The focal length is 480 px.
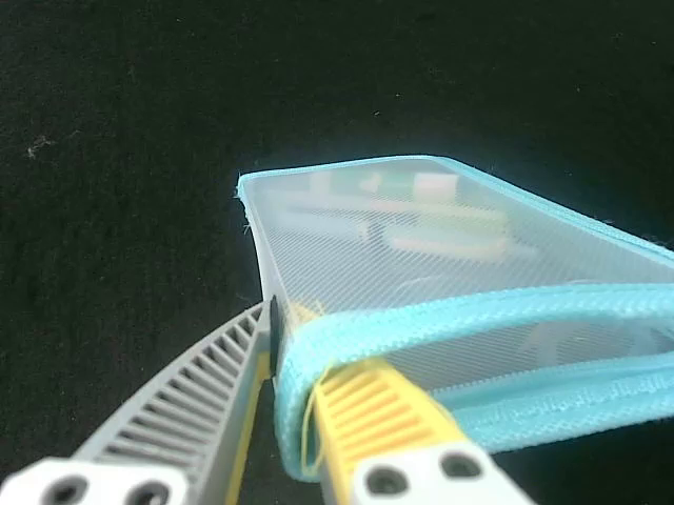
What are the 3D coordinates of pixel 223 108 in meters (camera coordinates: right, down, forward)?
(-0.075, -0.102, 0.354)

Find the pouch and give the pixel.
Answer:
(421, 264)

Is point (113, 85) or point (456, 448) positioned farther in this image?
point (113, 85)

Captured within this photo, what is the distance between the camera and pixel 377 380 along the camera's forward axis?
0.104 metres

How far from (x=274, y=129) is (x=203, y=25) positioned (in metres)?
0.122

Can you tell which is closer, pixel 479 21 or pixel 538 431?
pixel 538 431

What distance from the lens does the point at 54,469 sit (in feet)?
0.235

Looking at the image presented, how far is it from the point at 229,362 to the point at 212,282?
19.5 centimetres

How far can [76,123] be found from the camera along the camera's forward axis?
0.355 meters

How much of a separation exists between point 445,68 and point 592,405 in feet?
0.940

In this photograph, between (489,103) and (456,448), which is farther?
(489,103)

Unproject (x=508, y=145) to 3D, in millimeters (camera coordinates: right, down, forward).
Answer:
(125, -69, 329)

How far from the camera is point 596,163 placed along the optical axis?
12.58 inches

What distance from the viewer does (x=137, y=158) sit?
0.340 meters

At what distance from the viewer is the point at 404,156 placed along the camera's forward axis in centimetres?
31.8

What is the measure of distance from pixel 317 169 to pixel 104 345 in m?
0.170

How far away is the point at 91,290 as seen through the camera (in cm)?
30.2

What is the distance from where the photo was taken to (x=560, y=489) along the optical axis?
0.815 feet
